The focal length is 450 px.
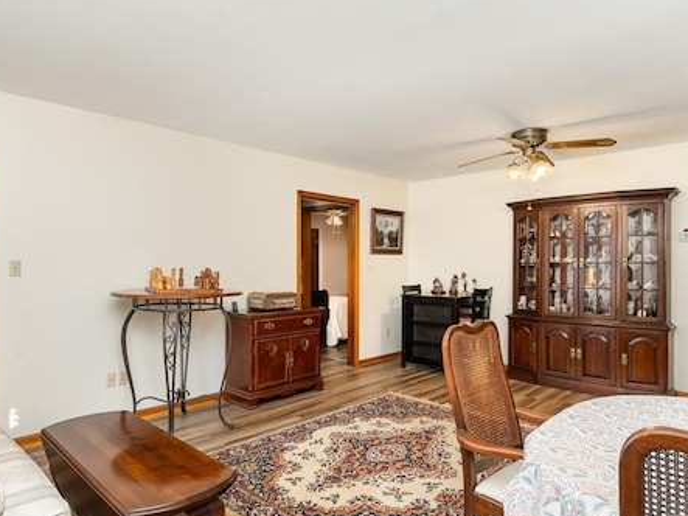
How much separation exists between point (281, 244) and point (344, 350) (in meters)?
2.42

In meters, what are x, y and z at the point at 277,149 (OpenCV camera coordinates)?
(-0.69, -1.09, 4.66)

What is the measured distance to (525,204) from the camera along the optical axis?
16.6 feet

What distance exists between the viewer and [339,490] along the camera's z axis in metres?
2.53

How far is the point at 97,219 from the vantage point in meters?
3.50

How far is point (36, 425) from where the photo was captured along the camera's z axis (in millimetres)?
3152

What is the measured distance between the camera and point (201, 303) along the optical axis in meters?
3.87

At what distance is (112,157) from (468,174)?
4096 mm

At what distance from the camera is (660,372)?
4.23m

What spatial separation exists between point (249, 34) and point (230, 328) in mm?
2571

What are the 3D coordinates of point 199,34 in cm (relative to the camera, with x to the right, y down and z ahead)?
(-74, -113, 234)

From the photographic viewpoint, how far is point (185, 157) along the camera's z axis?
405 centimetres

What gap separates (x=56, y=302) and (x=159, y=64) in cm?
188

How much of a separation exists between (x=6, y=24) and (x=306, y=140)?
96.8 inches

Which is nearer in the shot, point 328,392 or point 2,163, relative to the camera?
point 2,163

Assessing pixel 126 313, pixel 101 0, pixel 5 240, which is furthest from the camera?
pixel 126 313

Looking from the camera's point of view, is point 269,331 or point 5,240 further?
point 269,331

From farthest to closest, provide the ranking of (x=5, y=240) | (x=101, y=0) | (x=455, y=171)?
1. (x=455, y=171)
2. (x=5, y=240)
3. (x=101, y=0)

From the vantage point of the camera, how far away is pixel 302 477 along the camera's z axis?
2.67 metres

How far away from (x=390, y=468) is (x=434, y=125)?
8.73 ft

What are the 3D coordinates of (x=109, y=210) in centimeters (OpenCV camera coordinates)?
(-187, -37, 357)

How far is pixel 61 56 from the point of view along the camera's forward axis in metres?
2.55

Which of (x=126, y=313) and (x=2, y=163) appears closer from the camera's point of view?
(x=2, y=163)
